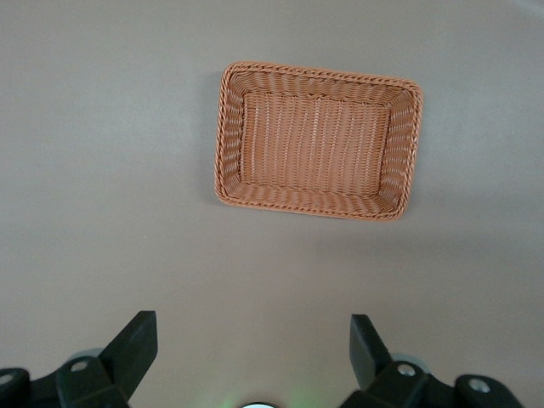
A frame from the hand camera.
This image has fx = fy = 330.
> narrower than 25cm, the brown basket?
no
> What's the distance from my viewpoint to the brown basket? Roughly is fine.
63cm
